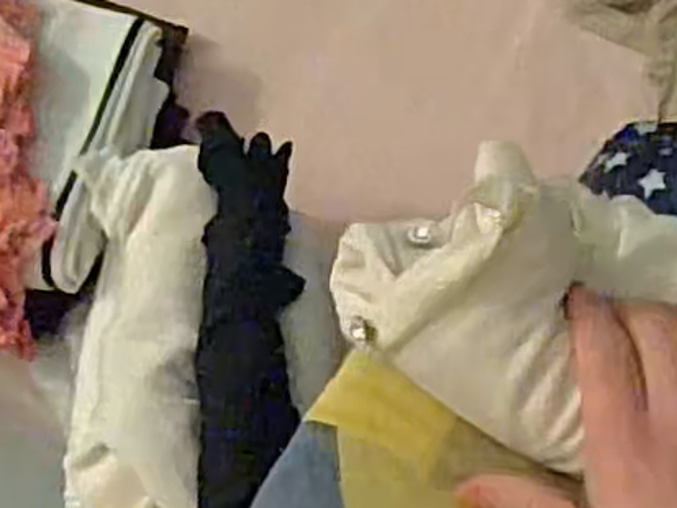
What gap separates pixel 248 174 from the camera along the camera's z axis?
785 mm

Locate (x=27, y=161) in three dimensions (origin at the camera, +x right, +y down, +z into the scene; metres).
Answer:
(-0.234, -0.070, 0.787)

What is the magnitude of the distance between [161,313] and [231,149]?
132mm

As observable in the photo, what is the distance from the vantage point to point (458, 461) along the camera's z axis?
420 mm

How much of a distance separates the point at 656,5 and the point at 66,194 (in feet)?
1.758

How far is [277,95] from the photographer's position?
0.968 m

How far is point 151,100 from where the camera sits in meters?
0.867

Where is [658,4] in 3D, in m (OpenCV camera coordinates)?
(0.282, -0.221, 0.937)

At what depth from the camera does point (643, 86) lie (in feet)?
3.150

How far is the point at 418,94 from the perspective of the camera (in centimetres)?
96.7

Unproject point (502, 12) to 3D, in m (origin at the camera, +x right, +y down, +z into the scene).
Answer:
(0.148, -0.219, 0.952)

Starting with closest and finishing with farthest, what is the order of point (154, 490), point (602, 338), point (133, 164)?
point (602, 338) < point (154, 490) < point (133, 164)

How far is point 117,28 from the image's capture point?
2.878 feet

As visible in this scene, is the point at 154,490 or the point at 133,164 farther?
the point at 133,164

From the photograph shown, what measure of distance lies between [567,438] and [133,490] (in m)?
0.385

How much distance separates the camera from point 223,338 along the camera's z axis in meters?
0.760

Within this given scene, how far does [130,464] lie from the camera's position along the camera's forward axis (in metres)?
0.717

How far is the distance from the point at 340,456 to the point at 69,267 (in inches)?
17.13

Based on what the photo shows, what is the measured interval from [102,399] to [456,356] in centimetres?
41.1

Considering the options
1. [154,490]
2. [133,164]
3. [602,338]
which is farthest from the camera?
[133,164]

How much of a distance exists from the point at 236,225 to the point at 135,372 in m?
0.127
